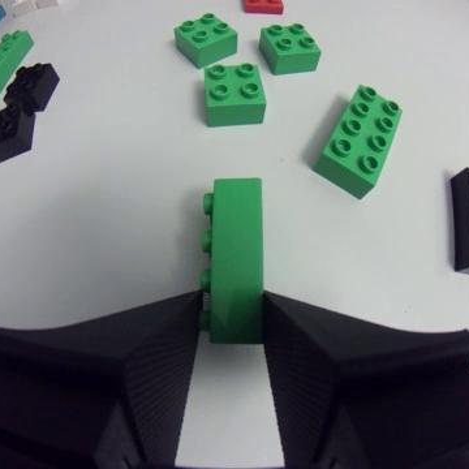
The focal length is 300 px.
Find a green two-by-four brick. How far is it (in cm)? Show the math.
Location: (233, 240)
Endpoints: (231, 180), (231, 343)
Apparent span = 343 - 180 = 163 px
True span ≈ 6.2 cm
Depth = focal length · true span / apparent span = 300 · 6.2 / 163 = 11.4 cm
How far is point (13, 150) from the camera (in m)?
0.149
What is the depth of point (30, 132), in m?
0.156
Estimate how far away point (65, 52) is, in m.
0.187
